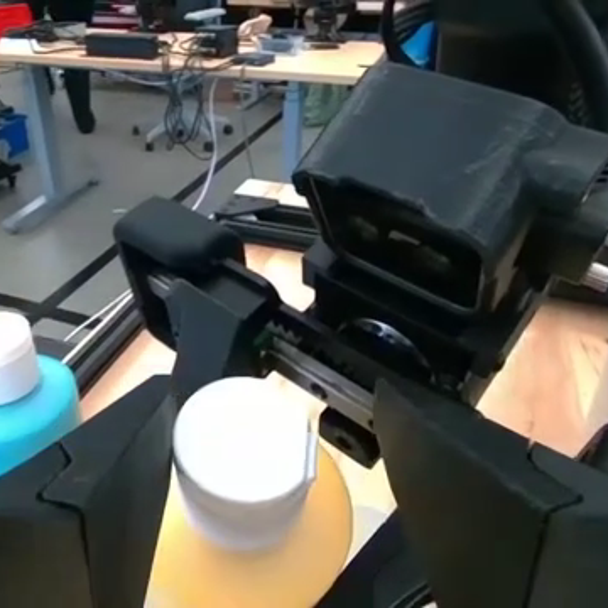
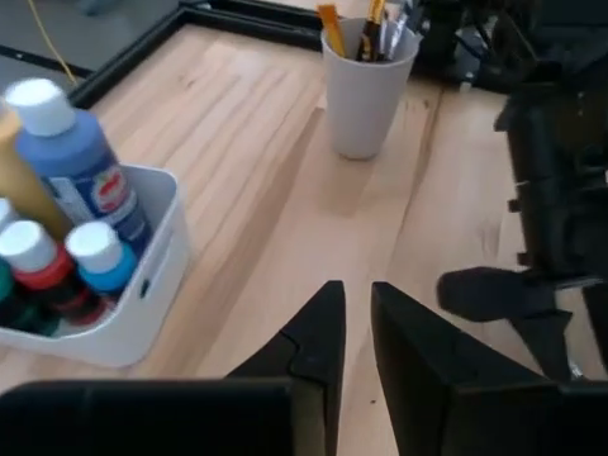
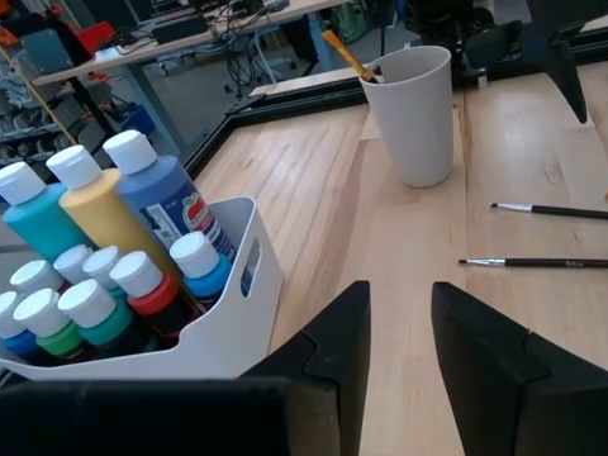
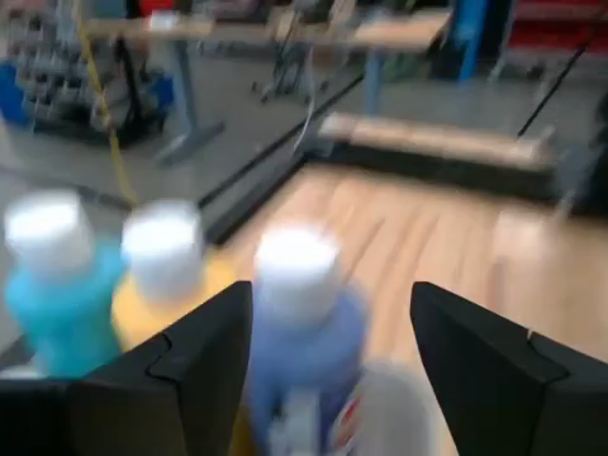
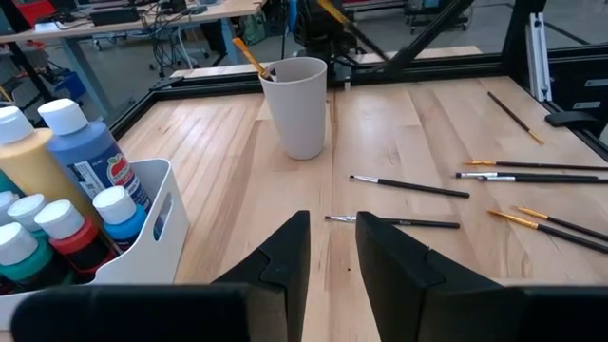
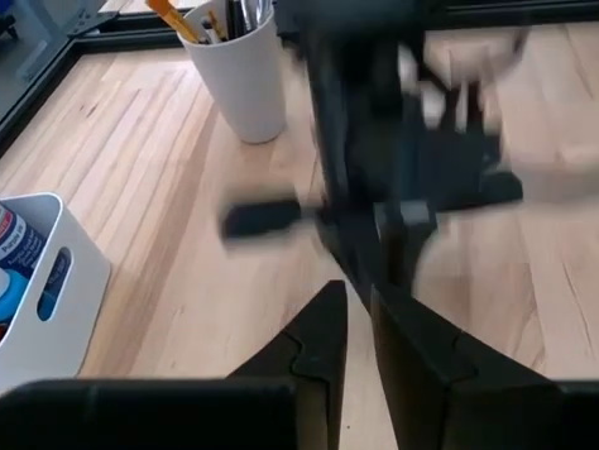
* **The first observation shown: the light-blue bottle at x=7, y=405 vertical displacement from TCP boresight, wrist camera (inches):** down by 1.7
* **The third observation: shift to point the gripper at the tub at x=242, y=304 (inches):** left by 3.9 / down by 3.6
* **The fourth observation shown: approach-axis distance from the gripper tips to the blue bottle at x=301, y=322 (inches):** 0.7
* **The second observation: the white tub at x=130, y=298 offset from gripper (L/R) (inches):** left by 5.2
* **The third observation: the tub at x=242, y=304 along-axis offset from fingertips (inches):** 6.2
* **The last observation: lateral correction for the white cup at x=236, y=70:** left
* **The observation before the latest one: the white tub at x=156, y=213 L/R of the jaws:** left
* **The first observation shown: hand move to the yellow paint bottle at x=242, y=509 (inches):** left by 0.3 / down by 0.4 / back by 0.7
